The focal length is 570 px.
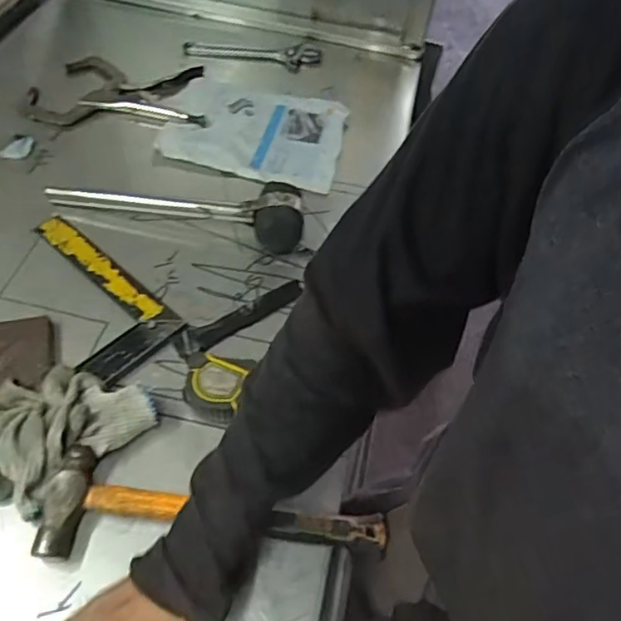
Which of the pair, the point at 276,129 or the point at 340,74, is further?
the point at 340,74

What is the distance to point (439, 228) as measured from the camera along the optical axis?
0.319m

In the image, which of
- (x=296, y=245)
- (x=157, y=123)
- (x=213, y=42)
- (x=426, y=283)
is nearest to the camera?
(x=426, y=283)

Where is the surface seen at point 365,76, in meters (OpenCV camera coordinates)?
(0.096, -0.410, 0.993)

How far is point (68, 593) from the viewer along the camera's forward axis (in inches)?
19.19

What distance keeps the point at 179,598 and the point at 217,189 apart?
22.17 inches

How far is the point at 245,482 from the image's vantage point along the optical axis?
41.9cm

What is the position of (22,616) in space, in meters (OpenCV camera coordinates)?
(-0.241, 0.256, 0.474)

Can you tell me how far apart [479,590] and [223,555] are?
17.7cm

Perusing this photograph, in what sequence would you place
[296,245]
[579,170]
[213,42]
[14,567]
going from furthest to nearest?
[213,42] → [296,245] → [14,567] → [579,170]

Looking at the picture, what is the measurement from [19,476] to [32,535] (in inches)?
2.14

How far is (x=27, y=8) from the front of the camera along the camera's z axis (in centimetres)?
93.2

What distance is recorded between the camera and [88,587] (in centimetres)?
49.2

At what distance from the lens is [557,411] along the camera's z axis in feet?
0.831

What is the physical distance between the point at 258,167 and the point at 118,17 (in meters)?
0.487

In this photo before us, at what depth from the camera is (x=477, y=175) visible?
287mm

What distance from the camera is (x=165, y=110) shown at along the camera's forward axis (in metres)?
0.861

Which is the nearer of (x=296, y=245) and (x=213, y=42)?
(x=296, y=245)

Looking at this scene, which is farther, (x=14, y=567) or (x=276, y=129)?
(x=276, y=129)

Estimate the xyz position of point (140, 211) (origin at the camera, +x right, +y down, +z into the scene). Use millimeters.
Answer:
(-222, -129, 739)

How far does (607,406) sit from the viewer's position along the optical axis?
0.747ft

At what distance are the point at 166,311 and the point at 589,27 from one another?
0.526 metres

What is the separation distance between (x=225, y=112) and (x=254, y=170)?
14.5 centimetres
